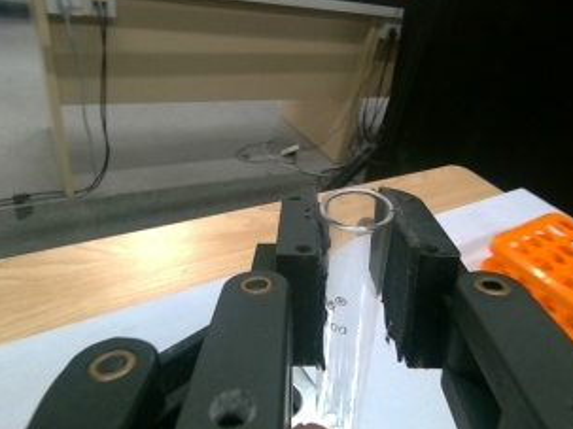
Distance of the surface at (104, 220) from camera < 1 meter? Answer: No.
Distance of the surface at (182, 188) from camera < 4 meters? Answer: Yes.
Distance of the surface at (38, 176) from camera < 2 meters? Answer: Yes.
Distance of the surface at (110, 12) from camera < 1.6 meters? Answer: Yes.
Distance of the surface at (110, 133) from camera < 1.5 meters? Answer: No.
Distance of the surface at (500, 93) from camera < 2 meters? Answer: Yes.
